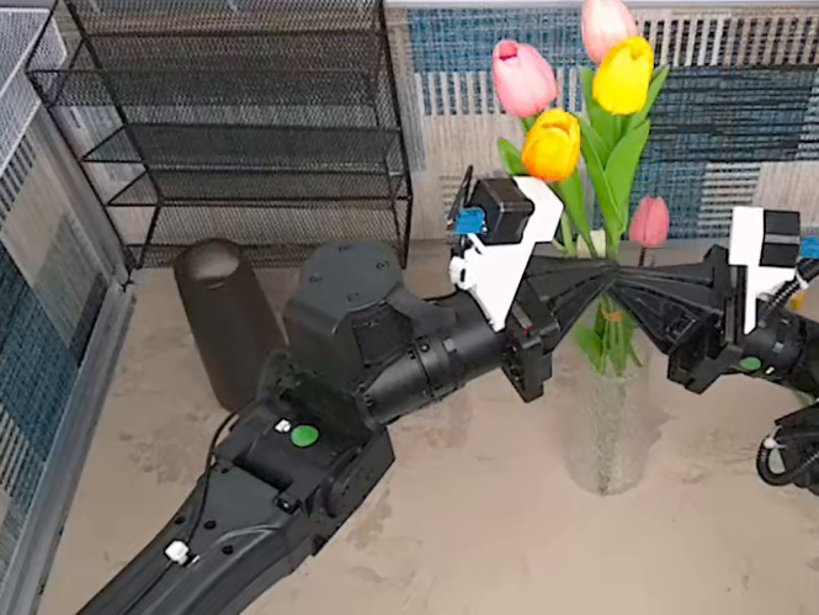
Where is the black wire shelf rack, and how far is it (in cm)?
(264, 123), 113.0 cm
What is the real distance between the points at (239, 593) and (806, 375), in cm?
43.7
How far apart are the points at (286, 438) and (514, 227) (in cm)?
18.0
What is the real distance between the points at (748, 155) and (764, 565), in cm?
52.2
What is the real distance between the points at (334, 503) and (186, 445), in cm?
56.7
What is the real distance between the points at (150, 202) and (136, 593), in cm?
81.9
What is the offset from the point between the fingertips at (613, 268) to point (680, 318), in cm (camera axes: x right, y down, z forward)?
5.5, 3.4, 5.4
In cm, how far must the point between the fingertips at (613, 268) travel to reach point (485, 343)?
11.6
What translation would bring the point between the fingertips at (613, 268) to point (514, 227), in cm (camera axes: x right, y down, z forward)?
-6.7, -1.6, -10.4
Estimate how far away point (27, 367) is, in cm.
105.2
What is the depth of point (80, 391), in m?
1.16
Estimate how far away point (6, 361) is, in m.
1.01
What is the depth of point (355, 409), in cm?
54.4
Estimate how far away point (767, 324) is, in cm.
70.0
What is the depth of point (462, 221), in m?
0.53
